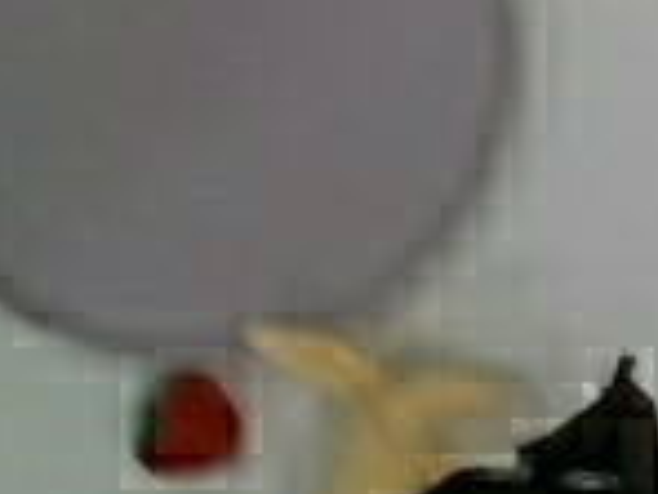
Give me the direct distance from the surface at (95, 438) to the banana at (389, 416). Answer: The distance from the surface at (95, 438) to the banana at (389, 416) is 11.4 cm.
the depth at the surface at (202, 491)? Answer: From where the picture was taken, the surface at (202, 491) is about 55.8 cm away.
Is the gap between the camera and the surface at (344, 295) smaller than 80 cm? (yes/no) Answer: yes
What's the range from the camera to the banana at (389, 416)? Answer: The camera depth at the banana at (389, 416) is 54.5 cm.
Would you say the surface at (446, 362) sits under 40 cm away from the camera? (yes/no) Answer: no
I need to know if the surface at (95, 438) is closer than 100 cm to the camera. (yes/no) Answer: yes
